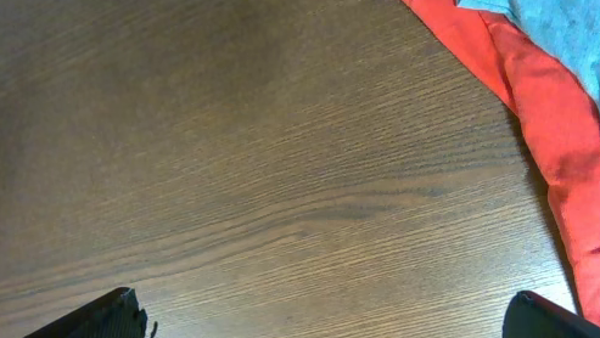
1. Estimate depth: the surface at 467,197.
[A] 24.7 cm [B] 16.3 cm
A
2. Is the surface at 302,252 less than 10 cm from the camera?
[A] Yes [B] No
B
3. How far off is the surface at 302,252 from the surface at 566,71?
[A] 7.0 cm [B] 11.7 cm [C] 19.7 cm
C
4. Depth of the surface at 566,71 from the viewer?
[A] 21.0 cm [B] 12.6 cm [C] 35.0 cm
A
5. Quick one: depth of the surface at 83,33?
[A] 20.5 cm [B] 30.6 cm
B
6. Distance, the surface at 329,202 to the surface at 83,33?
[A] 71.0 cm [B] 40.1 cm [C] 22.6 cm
C
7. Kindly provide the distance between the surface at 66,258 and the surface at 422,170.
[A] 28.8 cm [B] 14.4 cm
A
